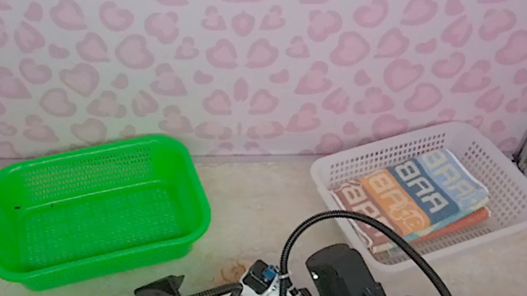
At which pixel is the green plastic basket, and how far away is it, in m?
(51, 220), 1.136 m
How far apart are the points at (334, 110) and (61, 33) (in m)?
0.538
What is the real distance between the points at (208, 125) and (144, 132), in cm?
13.0
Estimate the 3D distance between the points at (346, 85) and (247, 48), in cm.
21.0
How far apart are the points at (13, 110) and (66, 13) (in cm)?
25.1
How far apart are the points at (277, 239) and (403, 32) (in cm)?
42.9
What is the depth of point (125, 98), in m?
1.153
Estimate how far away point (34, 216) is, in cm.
113.9
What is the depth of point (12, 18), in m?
1.022
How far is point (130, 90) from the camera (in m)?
1.137
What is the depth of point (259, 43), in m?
1.068
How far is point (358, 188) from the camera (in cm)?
109.9
